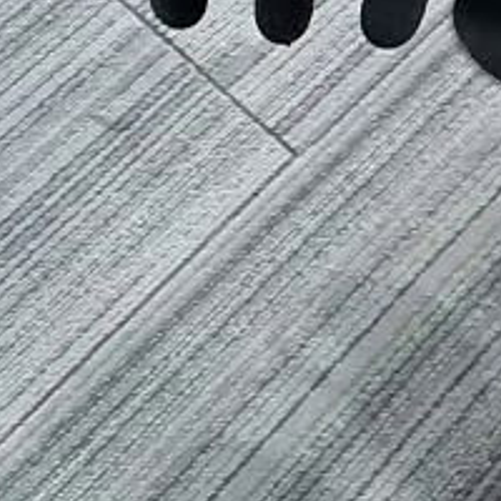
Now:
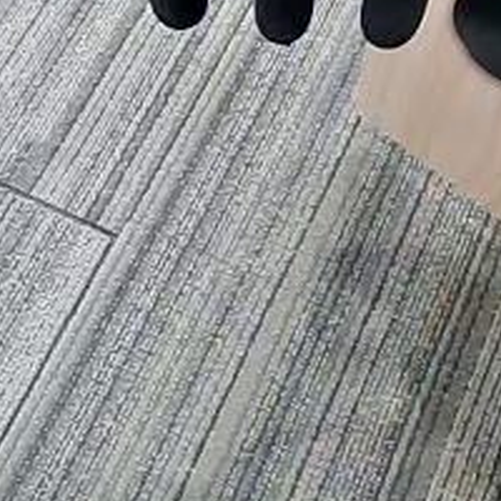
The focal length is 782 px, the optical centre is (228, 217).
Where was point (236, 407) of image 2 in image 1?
[369, 349]
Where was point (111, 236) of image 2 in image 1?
[293, 154]
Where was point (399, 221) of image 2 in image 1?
out of view
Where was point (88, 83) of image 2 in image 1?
hidden
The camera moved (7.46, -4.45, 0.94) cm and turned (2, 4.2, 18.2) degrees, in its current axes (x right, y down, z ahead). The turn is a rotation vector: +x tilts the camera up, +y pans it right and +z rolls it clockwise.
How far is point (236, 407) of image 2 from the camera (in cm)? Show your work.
Match in image 1: (369, 349)
Lens distortion: small
With the camera's turn undone = (369, 349) rotated by (-2, -4.2, -18.2) degrees = (350, 334)
Parallax in x = 350 − 236 = 114 px
Pixels from centre = 350 − 228 = 122 px
Depth = (focal length × move right − pixels from centre × move ahead) ÷ parallax = (782 × 7.46 − 122 × 0.94) ÷ 114 = (5833.72 − 114.68) ÷ 114 = 5719.04 ÷ 114 = 50.2 cm
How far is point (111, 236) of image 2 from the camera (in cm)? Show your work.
Match in image 1: (293, 154)
Lens distortion: small
With the camera's turn undone = (293, 154) rotated by (-2, -4.2, -18.2) degrees = (218, 173)
Parallax in x = 218 − 111 = 107 px
Pixels from centre = 218 − 228 = -10 px
Depth = (focal length × move right − pixels from centre × move ahead) ÷ parallax = (782 × 7.46 − (-10) × 0.94) ÷ 107 = (5833.72 − (-9.4)) ÷ 107 = 5843.12 ÷ 107 = 54.6 cm
